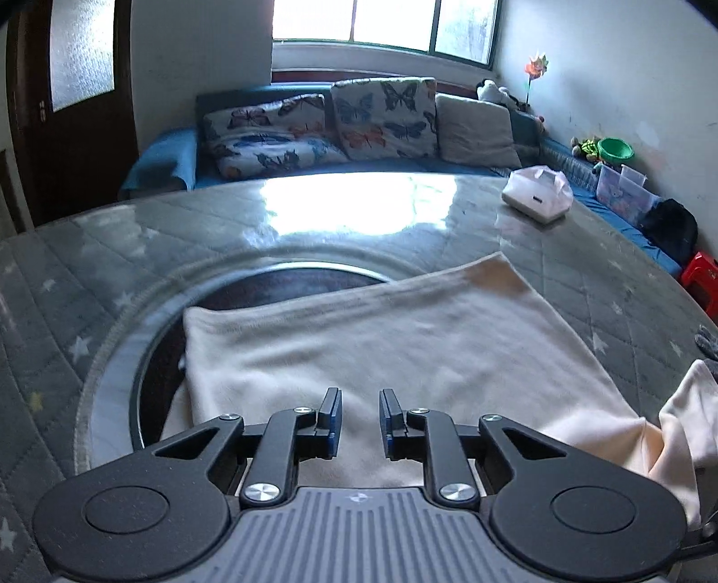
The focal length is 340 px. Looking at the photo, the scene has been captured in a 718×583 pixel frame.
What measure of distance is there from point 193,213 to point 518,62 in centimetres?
310.9

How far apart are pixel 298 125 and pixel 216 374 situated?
1611 millimetres

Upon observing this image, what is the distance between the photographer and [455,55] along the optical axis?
2405mm

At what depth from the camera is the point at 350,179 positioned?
0.478m

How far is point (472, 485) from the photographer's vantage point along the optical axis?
5.7 centimetres

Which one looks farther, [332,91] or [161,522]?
[332,91]

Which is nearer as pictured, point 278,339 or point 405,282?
point 278,339

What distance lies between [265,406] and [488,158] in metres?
2.078

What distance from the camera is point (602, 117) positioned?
1.659 meters

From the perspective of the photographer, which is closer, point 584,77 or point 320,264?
point 320,264

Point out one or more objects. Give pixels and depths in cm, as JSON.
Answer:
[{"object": "pale pink box", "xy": [537, 193], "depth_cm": 43.1}, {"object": "dark round inset", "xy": [277, 281], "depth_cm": 28.2}, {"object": "cream garment", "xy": [381, 350], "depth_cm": 22.9}, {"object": "table", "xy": [133, 231], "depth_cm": 33.4}]

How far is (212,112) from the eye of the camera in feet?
4.645

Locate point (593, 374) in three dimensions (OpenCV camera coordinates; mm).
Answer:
(182, 61, 209)

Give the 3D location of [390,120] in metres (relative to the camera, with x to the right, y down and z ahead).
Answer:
(0.167, -0.935, 1.657)

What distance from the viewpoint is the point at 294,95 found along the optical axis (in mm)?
1520

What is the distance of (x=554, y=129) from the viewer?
2.107 m

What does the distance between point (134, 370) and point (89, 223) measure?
0.310m

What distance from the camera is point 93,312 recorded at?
0.753 feet
